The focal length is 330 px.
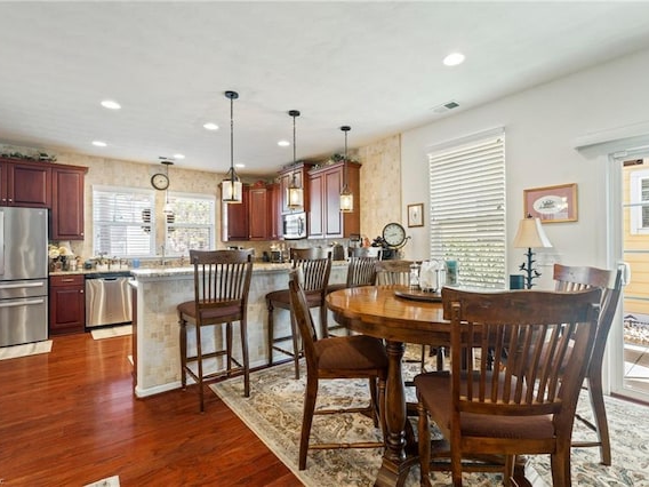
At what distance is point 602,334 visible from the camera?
1554 millimetres

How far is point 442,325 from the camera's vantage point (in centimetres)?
140

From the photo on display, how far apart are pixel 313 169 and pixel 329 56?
2820 mm

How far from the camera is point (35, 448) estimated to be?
205 cm

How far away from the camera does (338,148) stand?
509 centimetres

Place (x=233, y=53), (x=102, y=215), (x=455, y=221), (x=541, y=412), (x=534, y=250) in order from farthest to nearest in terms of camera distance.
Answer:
(x=102, y=215), (x=455, y=221), (x=534, y=250), (x=233, y=53), (x=541, y=412)

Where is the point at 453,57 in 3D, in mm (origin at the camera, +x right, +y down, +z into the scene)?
(1010, -1454, 2574)

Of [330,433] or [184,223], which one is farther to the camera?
[184,223]

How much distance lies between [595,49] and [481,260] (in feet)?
6.64

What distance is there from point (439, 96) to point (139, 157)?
4.71m

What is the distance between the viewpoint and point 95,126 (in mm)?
4058

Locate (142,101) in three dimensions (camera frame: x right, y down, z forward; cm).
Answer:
(-183, -143, 337)

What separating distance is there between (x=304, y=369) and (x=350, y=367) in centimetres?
164

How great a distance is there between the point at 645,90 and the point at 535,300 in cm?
262

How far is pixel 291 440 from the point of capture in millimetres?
2063

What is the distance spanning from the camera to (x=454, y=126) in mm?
3790

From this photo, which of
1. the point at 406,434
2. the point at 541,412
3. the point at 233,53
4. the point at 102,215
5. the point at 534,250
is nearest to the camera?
the point at 541,412

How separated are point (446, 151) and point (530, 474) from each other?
319 cm

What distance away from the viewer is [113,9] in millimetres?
2054

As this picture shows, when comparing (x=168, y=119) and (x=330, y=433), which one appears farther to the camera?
(x=168, y=119)

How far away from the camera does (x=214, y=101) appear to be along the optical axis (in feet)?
11.1

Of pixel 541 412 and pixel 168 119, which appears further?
pixel 168 119

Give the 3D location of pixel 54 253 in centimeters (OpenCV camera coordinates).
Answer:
(-401, 15, 502)
